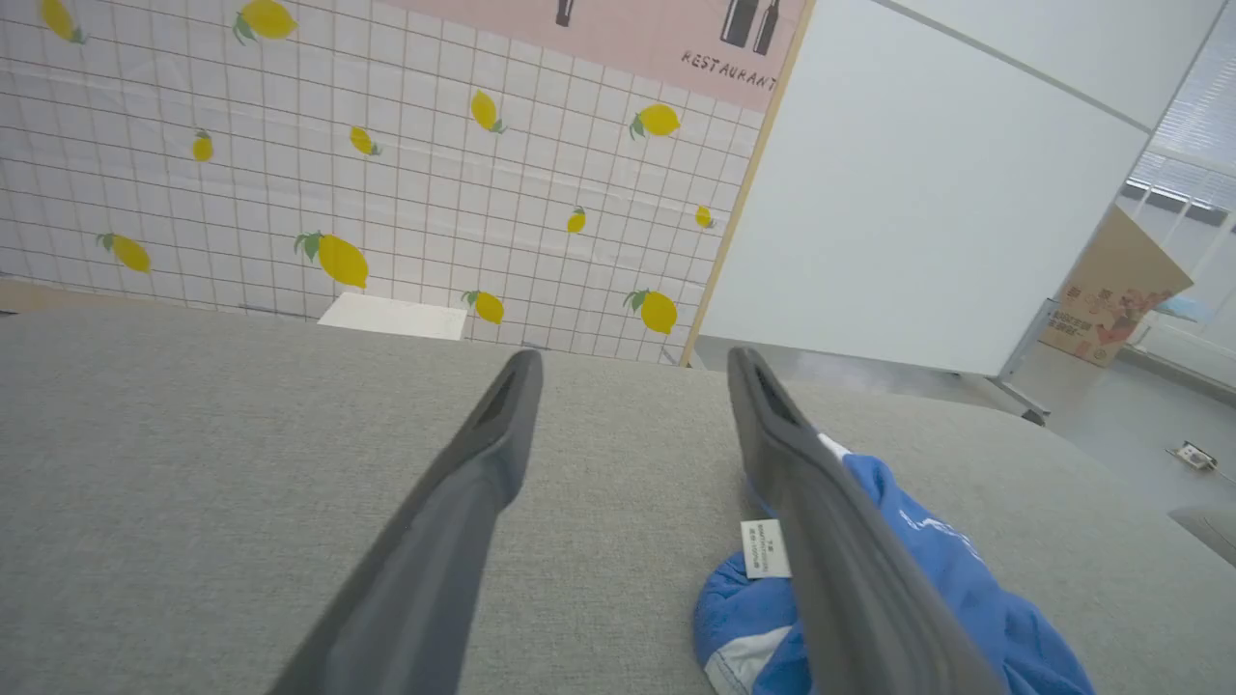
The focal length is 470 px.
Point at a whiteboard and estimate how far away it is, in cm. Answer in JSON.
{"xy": [941, 172], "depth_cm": 109.6}
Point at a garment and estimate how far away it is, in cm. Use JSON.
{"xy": [748, 628], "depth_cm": 19.7}
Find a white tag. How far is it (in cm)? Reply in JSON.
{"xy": [766, 558], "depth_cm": 22.4}
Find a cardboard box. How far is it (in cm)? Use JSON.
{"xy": [1126, 276], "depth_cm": 199.2}
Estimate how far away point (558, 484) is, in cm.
27.5
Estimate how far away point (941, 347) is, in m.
1.366
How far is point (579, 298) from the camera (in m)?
0.926
